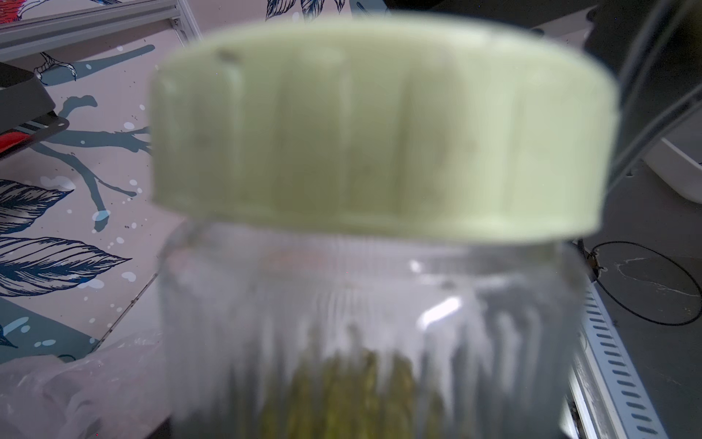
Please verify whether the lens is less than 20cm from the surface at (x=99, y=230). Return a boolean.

False

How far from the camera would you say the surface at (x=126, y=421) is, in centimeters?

~14.5cm.

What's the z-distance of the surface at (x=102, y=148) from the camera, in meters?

~0.496m.

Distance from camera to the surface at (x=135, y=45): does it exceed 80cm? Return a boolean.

False

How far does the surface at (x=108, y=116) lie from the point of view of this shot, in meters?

~0.503m.

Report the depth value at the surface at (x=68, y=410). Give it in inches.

~5.1in.

